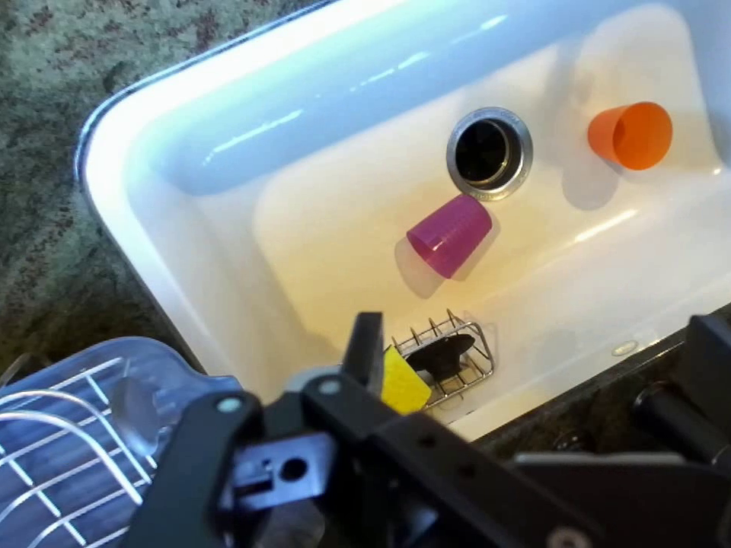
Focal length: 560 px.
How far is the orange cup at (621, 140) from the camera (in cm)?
64.2
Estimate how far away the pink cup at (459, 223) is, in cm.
63.6
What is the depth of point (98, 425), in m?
0.349
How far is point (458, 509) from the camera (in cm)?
7.7
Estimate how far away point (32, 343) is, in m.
0.398
